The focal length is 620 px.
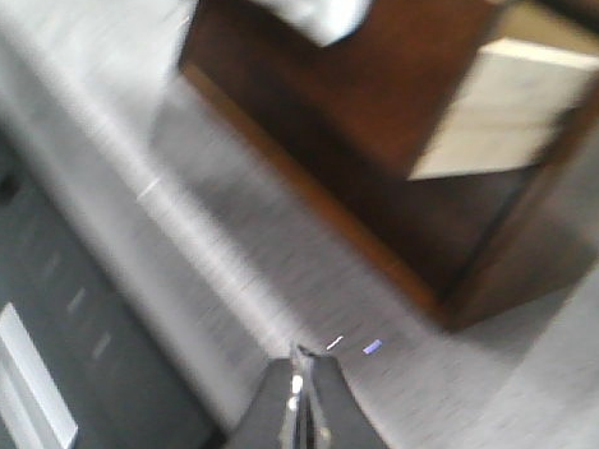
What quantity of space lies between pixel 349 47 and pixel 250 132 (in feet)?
0.78

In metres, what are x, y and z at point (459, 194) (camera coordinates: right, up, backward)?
(0.096, 0.018, -0.374)

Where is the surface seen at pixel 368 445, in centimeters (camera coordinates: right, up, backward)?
(0.9, -2.9, -8.1)

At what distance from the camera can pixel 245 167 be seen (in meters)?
0.48

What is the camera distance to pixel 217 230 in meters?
0.39

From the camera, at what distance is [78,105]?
45.7 centimetres

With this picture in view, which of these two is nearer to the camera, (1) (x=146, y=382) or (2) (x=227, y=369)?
(2) (x=227, y=369)

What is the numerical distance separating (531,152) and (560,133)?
1.9cm

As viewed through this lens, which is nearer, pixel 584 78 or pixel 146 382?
pixel 584 78

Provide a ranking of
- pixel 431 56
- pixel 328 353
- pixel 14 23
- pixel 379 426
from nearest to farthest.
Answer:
pixel 431 56
pixel 379 426
pixel 328 353
pixel 14 23

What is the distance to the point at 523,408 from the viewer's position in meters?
0.36

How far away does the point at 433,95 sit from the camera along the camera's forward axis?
252mm

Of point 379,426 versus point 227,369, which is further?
point 227,369

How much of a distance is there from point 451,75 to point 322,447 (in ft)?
0.64

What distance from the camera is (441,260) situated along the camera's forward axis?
38.7 cm

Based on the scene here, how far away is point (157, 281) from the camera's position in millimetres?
395

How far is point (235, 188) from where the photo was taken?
0.45 m

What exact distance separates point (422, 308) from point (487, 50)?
199 mm

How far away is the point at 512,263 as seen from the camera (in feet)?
1.26

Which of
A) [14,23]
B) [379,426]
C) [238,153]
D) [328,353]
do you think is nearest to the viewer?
[379,426]

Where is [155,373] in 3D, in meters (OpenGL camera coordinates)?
(-0.095, -0.098, -0.411)

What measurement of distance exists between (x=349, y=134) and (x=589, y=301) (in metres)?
0.35

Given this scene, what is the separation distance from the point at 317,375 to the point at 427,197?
30.0 centimetres
